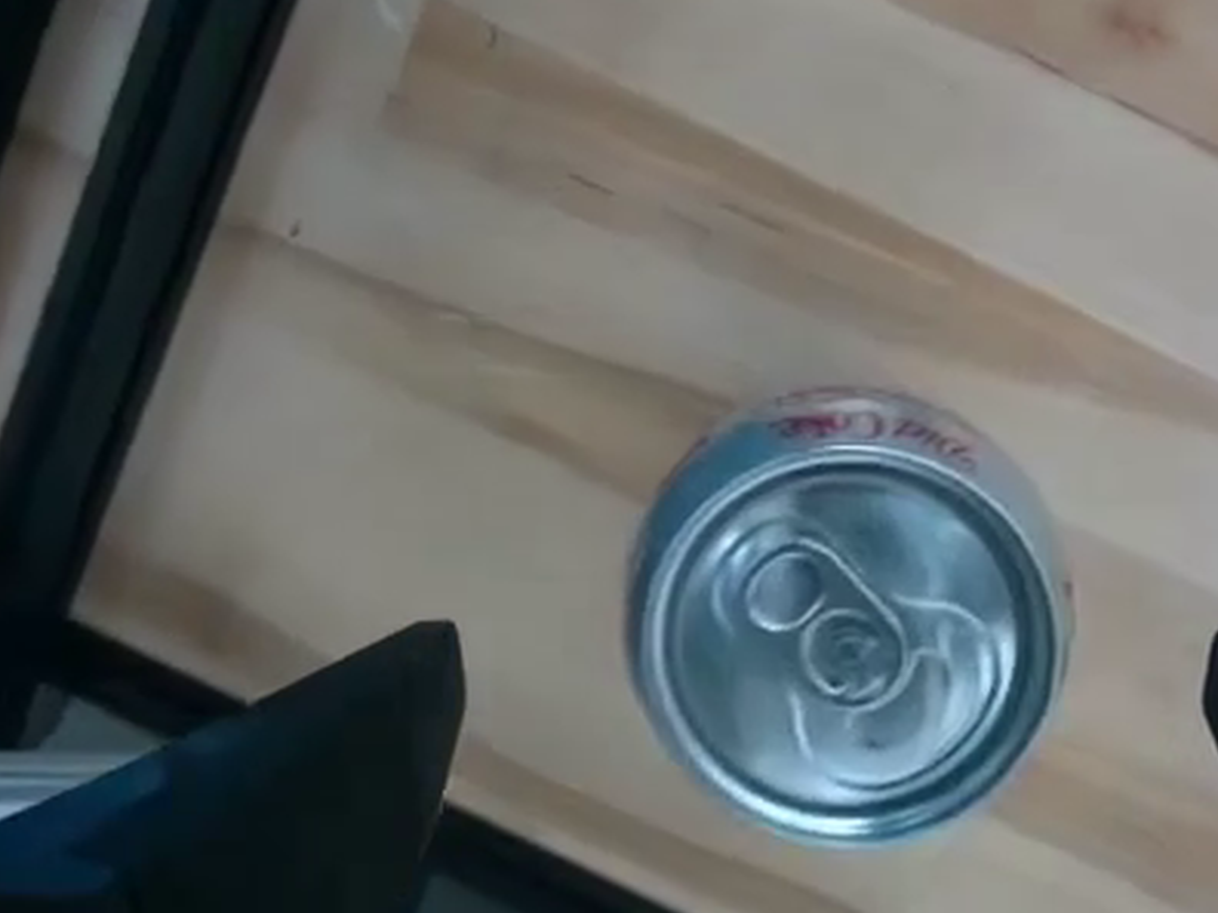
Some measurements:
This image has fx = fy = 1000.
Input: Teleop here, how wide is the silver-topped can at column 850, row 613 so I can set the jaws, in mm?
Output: 57 millimetres
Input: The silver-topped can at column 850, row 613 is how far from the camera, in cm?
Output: 12.8 centimetres
